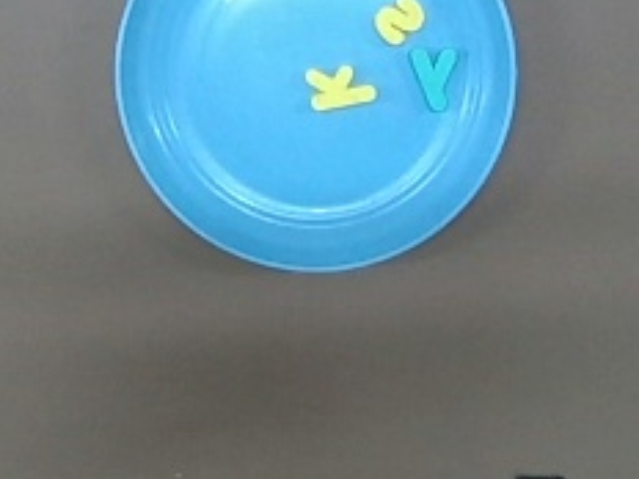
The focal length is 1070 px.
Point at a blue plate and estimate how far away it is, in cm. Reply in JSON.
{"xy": [318, 45], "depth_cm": 54.3}
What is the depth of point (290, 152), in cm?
54.7
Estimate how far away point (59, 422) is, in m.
0.57
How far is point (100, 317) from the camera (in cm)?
56.6
